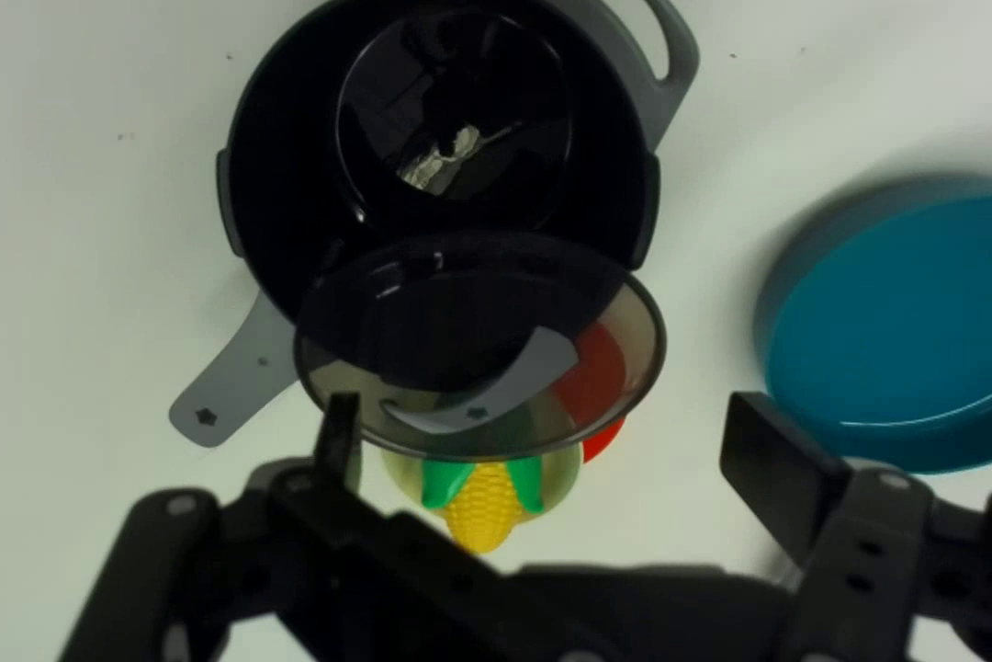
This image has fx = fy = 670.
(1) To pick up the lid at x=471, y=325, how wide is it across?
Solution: 10.6 cm
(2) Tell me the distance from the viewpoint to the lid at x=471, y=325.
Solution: 18.6 cm
